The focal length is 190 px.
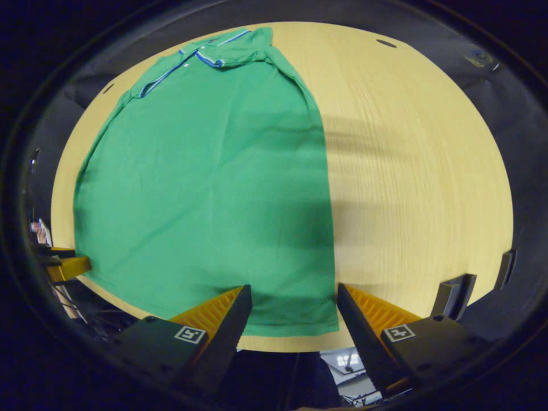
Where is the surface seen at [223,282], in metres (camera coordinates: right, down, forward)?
(-0.044, 0.073, 0.138)

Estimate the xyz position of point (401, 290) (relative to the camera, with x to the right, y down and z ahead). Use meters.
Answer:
(0.113, 0.089, 0.119)

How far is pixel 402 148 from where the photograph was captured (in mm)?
138

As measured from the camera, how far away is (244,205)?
145 millimetres

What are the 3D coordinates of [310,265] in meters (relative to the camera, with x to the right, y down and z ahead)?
(0.027, 0.052, 0.132)

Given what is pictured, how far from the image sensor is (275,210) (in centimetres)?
14.2

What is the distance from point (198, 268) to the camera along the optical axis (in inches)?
5.59

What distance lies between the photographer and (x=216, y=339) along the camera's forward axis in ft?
0.21

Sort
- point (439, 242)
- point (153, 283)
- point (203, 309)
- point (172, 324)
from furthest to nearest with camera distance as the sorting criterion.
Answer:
point (153, 283) > point (439, 242) > point (203, 309) > point (172, 324)

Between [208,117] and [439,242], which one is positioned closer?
[439,242]

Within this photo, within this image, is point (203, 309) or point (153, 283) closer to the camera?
point (203, 309)

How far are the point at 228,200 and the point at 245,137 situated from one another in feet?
0.22

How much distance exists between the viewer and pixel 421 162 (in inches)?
5.23

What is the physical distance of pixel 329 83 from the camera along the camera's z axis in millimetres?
159

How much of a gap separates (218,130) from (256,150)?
0.167 ft

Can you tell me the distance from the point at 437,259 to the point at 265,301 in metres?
0.17

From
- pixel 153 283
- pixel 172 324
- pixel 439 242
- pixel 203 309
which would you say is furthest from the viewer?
pixel 153 283

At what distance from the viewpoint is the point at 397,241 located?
0.415 ft

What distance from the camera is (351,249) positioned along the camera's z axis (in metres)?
0.13

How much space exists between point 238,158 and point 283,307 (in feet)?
0.49

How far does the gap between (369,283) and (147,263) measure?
0.21 meters

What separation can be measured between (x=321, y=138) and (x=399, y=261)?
142 mm

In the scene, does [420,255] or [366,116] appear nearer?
[420,255]
